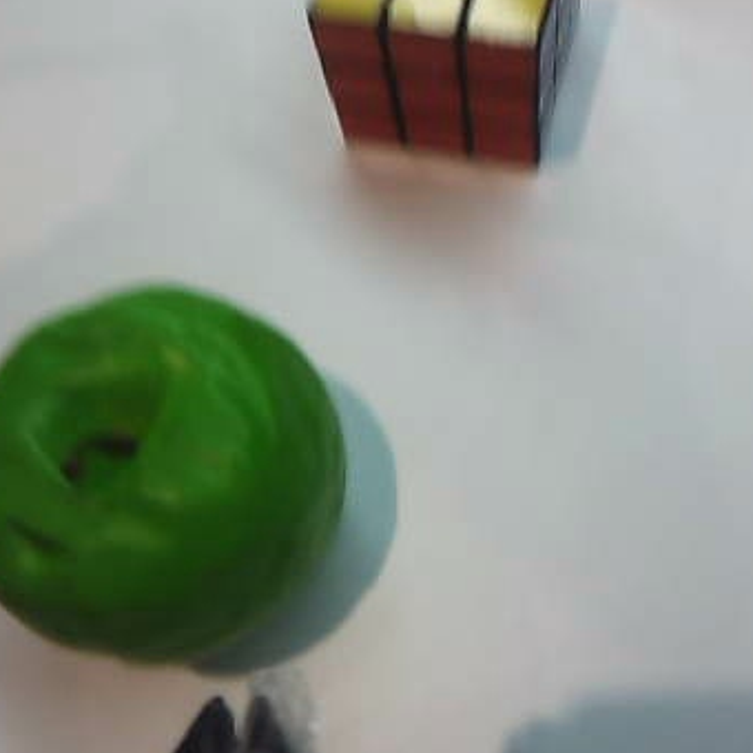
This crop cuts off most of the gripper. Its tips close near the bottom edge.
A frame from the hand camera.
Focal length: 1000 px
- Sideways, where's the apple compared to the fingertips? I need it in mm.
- About 28 mm to the left, I think.
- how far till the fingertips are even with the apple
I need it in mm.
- Around 83 mm forward.
